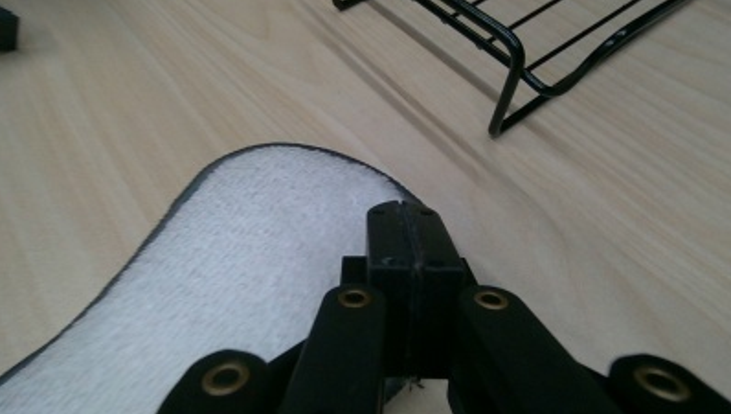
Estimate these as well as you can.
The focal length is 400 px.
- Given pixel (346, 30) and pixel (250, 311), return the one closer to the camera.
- pixel (250, 311)
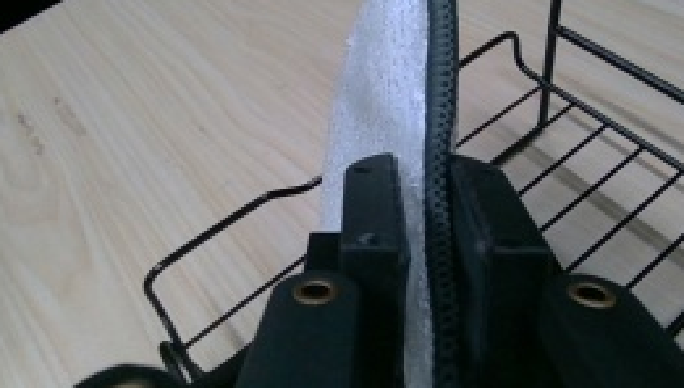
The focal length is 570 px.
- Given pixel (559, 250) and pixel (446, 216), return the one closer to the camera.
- pixel (446, 216)
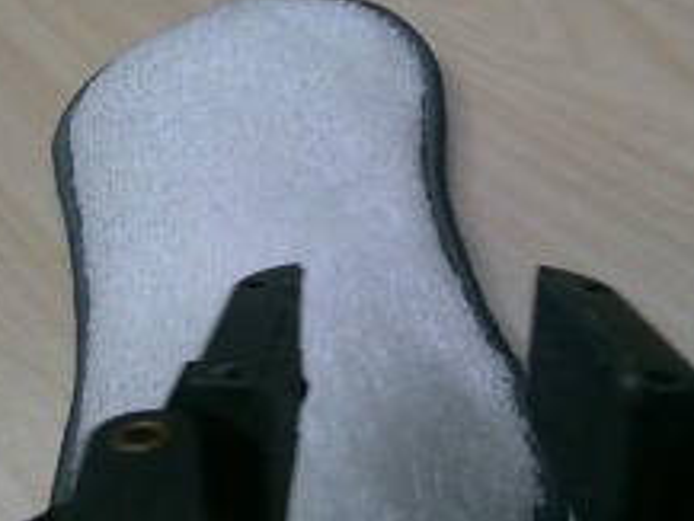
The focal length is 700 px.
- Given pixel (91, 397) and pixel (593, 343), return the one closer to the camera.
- pixel (593, 343)
